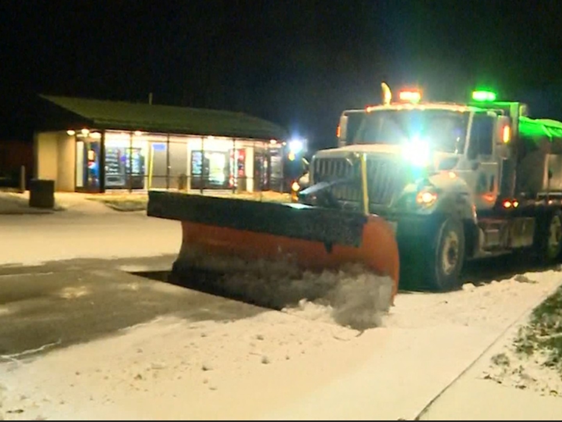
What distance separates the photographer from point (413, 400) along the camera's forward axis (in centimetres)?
593

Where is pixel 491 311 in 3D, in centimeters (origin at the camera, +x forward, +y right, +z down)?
(960, 249, 119)

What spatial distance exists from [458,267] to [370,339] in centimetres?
421

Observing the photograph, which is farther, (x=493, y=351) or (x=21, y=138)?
(x=21, y=138)

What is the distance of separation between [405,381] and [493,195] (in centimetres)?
695

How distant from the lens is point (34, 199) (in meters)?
24.7

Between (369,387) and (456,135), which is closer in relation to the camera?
(369,387)

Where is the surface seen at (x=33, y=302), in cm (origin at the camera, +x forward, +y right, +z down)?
(938, -292, 108)

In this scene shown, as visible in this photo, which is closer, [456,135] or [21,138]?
[456,135]

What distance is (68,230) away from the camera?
18.6 m

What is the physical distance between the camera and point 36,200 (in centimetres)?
2464

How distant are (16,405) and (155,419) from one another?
3.43 feet

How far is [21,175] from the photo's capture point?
98.3 feet

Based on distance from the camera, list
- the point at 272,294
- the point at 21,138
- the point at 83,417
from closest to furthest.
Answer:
the point at 83,417, the point at 272,294, the point at 21,138

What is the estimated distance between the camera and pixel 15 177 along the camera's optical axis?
35.4 m

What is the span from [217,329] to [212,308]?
107 cm

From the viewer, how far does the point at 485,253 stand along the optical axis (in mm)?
12535

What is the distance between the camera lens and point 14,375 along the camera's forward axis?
20.6 ft

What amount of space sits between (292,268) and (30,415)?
5245 mm

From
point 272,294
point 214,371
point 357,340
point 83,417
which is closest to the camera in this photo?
point 83,417

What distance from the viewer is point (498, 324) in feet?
29.0

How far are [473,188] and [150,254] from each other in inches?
233

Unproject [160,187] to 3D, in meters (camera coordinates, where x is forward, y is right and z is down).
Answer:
(33.58, -5.08, -0.98)
